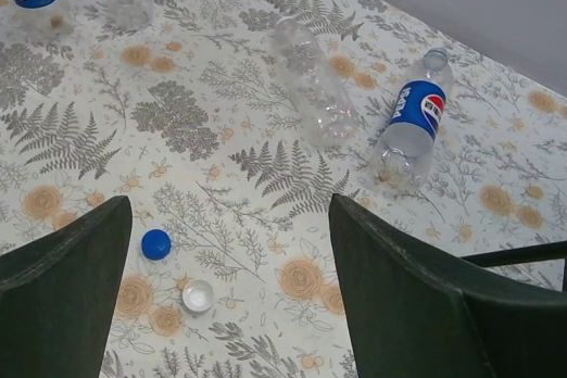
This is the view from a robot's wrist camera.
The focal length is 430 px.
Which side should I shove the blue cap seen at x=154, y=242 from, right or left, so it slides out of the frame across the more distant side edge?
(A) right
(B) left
(B)
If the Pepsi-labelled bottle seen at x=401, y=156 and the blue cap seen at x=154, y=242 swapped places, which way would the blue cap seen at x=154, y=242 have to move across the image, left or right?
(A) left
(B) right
(B)
